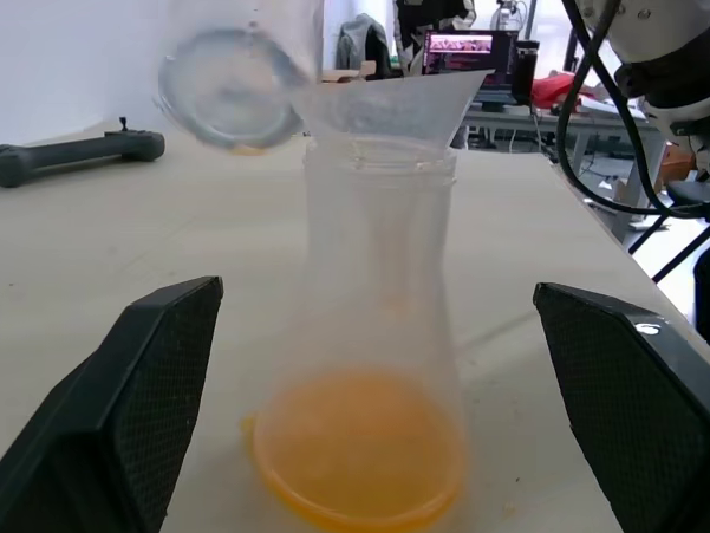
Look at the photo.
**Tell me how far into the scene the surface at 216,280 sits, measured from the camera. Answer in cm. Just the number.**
10.1

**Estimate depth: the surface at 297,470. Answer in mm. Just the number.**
186

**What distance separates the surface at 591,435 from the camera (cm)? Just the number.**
7.9

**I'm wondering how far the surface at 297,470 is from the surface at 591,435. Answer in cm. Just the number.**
13.6

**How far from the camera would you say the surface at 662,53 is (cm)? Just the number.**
25.6

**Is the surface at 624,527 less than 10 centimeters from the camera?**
Yes.

